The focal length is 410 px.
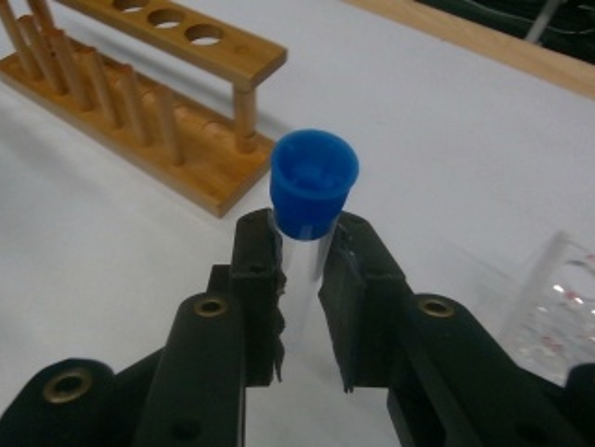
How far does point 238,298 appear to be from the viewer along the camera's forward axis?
0.075m

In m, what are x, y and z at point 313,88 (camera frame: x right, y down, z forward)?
(0.013, -0.114, 0.343)

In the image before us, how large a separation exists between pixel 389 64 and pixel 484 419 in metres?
0.367

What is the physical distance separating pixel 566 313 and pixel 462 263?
9.4 cm

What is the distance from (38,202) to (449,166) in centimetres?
28.3

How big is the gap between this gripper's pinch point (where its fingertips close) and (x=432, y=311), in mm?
48

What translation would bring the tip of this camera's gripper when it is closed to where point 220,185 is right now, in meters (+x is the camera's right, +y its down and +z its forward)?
(-0.047, -0.030, 0.138)

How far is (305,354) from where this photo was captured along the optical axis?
20.9 cm

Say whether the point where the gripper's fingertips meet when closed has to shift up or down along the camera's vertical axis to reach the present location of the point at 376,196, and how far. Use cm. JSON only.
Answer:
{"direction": "up", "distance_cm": 2.5}

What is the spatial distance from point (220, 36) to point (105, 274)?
0.153m

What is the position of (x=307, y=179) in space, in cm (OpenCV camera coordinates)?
(0.2, -0.8, 7.0)

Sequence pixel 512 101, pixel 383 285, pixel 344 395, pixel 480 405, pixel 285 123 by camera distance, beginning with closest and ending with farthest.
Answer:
pixel 480 405, pixel 383 285, pixel 344 395, pixel 285 123, pixel 512 101

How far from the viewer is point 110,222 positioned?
0.244 metres

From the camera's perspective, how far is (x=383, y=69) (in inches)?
14.40

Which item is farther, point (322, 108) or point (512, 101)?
point (512, 101)

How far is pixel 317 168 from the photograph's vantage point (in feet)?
0.227

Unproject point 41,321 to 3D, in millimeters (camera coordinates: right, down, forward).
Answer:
(-136, 52, 203)

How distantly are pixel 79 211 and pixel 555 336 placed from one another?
10.03 inches

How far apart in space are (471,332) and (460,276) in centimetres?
19.2

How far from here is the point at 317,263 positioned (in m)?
0.087

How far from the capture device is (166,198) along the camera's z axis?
0.260 meters

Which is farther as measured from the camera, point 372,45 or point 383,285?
point 372,45

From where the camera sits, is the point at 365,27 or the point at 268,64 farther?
the point at 365,27

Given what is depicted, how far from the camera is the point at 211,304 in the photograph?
0.233 feet

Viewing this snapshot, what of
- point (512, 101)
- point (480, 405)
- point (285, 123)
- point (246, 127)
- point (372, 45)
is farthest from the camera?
point (372, 45)

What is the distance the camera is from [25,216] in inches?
9.46

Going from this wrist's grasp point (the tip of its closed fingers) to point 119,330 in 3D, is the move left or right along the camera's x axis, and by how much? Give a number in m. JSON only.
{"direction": "left", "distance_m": 0.092}
